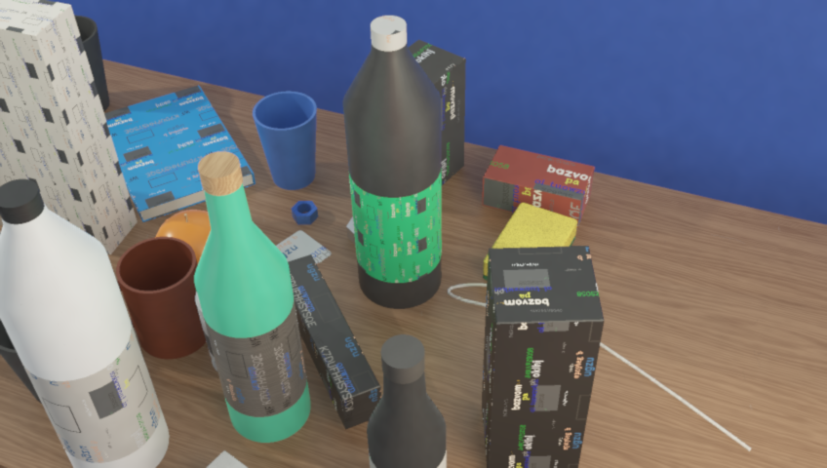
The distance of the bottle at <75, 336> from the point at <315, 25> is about 79 centimeters.
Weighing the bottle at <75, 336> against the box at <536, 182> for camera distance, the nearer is the bottle.
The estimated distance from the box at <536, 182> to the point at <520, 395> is 35 centimeters.
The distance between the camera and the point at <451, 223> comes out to 109 centimeters.
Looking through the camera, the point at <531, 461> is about 84 centimeters away.
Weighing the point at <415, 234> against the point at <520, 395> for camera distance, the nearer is the point at <520, 395>.
